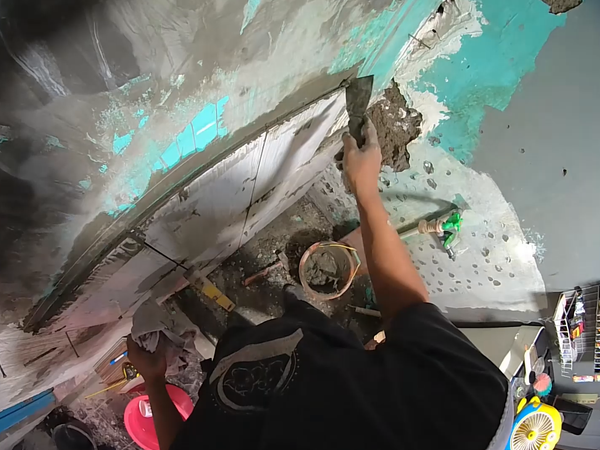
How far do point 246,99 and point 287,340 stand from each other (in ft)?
1.040

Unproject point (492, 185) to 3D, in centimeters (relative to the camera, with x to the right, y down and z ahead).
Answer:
(57.7, -12.2, 61.1)

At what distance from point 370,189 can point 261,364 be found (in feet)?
0.976

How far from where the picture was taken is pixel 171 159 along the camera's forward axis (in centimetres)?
27.0

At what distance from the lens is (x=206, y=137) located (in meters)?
0.292

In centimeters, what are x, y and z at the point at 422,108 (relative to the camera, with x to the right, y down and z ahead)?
(35.9, -34.0, 64.2)

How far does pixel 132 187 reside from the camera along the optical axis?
245 mm

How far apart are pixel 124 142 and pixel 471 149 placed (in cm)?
78.6

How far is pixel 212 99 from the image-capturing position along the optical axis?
23.7 cm

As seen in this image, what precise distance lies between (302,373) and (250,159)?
0.342 meters

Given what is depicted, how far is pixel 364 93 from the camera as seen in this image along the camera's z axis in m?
0.423

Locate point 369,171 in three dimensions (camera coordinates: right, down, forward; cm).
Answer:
(11.0, -8.4, 39.1)

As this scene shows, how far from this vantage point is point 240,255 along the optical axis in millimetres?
1372

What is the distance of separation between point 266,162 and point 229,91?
0.861ft

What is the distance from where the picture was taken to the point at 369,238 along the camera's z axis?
410 mm

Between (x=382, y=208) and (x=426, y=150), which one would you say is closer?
(x=382, y=208)

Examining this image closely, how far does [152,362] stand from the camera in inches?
15.88

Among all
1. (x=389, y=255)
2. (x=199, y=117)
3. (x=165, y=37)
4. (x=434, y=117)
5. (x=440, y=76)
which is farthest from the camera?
(x=434, y=117)

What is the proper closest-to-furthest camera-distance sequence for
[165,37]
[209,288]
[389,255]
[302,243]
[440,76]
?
[165,37], [389,255], [440,76], [209,288], [302,243]

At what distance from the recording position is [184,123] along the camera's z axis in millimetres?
233

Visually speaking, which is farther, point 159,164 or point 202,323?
point 202,323

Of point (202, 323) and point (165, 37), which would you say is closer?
point (165, 37)

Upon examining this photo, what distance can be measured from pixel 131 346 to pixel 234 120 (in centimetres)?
46.6
